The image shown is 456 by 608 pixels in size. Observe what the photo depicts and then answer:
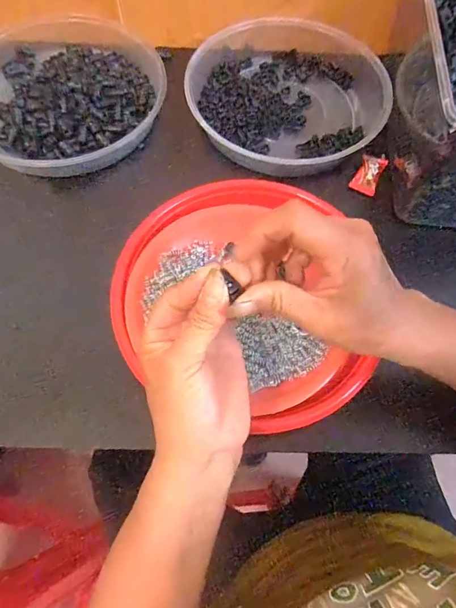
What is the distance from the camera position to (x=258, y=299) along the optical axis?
218mm

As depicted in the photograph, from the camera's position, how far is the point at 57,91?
1.473 feet

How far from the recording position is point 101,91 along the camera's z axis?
0.451 meters

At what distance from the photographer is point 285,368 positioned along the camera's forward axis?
33.1 centimetres

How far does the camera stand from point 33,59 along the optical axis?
49.1 centimetres

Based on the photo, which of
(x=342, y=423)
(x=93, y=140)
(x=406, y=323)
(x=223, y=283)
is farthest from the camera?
(x=93, y=140)

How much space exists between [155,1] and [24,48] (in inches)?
7.14

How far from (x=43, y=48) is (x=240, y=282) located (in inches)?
18.96

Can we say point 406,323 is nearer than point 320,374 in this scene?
Yes

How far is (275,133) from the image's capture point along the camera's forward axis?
0.459 meters

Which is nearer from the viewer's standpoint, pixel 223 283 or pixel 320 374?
pixel 223 283

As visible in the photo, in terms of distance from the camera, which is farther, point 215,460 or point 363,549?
point 363,549

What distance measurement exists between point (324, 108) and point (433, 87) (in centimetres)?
11.8

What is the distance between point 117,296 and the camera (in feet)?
1.130

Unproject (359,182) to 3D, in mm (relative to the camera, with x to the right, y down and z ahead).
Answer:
(144, -133, 432)

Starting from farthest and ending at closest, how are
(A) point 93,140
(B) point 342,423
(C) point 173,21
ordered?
1. (C) point 173,21
2. (A) point 93,140
3. (B) point 342,423

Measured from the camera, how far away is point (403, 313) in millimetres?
241

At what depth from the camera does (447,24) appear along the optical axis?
41.2 centimetres

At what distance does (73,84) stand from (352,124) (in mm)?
326

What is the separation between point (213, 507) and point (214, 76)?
0.474m

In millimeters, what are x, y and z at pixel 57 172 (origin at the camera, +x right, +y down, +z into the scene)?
(-183, -140, 421)

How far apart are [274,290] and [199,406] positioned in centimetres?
7.6

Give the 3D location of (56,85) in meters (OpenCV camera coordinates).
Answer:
(-0.198, -0.252, 0.455)
